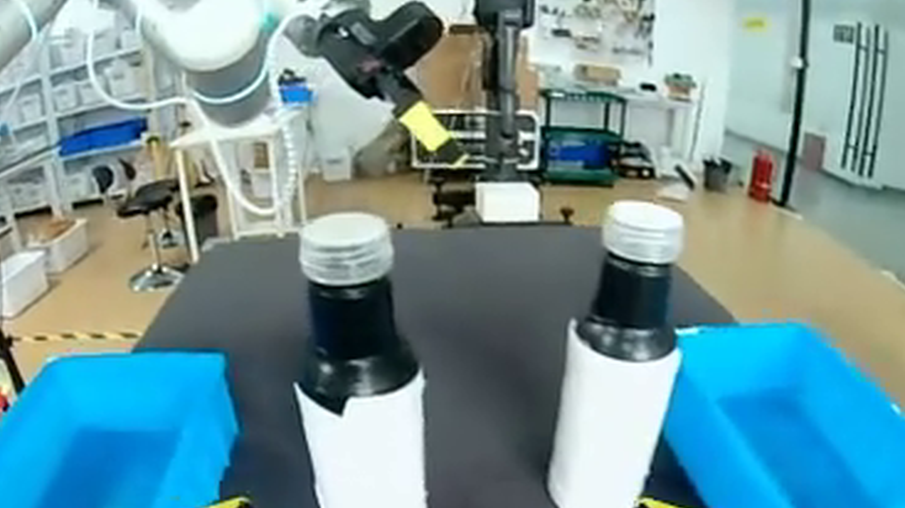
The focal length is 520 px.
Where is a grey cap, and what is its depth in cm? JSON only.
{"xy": [343, 250], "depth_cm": 20.0}
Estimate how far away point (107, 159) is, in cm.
330.1
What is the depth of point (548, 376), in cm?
46.5
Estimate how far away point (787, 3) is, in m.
3.164
